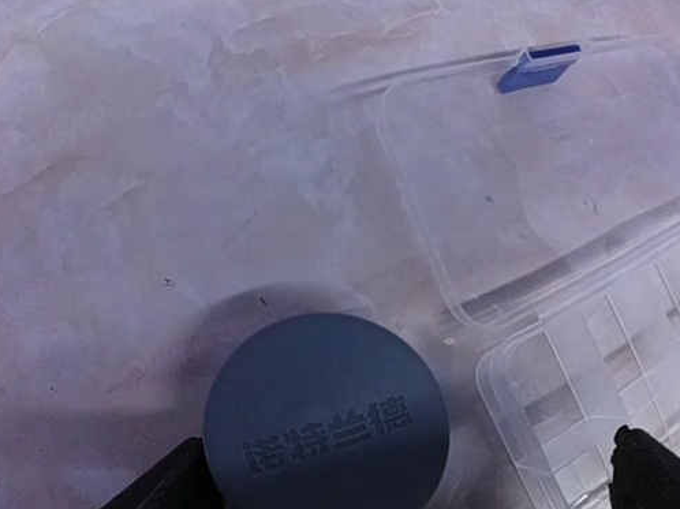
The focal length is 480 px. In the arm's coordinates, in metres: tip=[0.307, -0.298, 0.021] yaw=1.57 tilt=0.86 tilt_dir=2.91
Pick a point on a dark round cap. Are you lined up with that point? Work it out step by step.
Dark round cap: at (327, 423)
Going straight down, the gripper lands at: (414, 466)
Error right in the image ≈ -0.019 m
Error up in the image ≈ 0.010 m
Image right, in the arm's axes = (cos(yaw), sin(yaw)) = (cos(1.57), sin(1.57)) = (0.001, 1.000)
Image up, in the arm's axes = (-sin(yaw), cos(yaw)) = (-1.000, 0.001)
Move = error right × image right + error up × image up = -0.019 × (0.001, 1.000) + 0.010 × (-1.000, 0.001) = (-0.010, -0.019) m
New position = tip + move = (0.307, -0.298) + (-0.010, -0.019) = (0.297, -0.317) m
Distance to move = √((-0.010)² + (-0.019)²) = 0.021 m
Lined up (within 0.02 m)? 0.021 ≥ 0.02, so no
